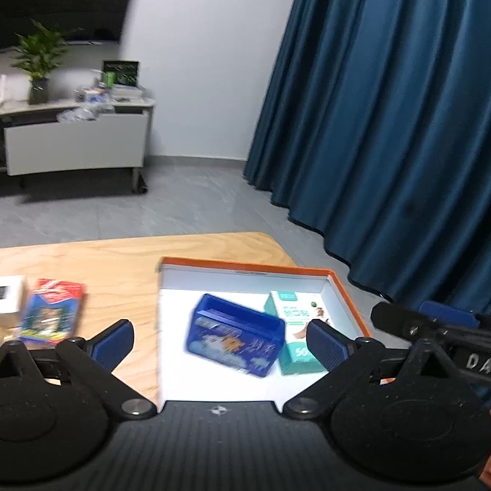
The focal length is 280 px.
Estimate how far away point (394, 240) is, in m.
0.89
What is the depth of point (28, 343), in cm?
20.8
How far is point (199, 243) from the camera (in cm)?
41.5
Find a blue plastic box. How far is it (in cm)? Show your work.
Position in the image: (237, 336)
Opposite edges: (191, 320), (280, 350)
Size in the image = sqrt((280 - 191)**2 + (350 - 320)**2) = 94 px
Real size ~ 8.2 cm
Depth = focal length * real size / size in the image = 280 * 8.2 / 94 = 24.4 cm
